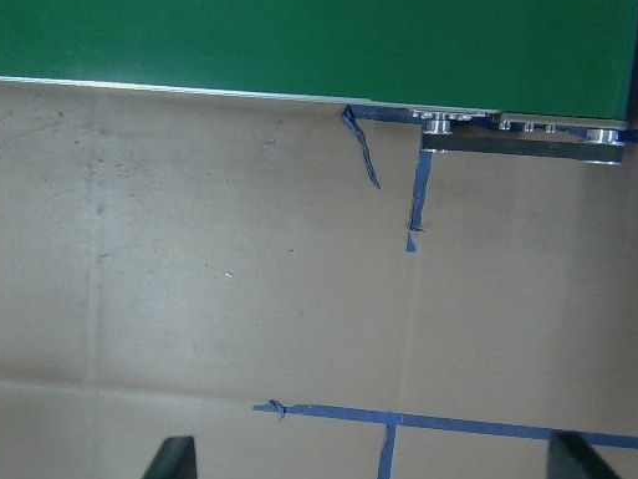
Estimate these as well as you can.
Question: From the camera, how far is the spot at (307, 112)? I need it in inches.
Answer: Maybe 17.0 in.

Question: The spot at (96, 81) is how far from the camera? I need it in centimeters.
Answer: Approximately 36.3 cm.

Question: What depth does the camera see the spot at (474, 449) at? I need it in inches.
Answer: The spot at (474, 449) sits about 18.5 in away.

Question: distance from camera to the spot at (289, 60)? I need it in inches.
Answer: It's 14.1 in away.

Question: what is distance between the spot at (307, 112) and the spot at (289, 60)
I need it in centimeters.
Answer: approx 7.7 cm

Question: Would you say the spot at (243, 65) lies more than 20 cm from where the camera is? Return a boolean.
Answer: True

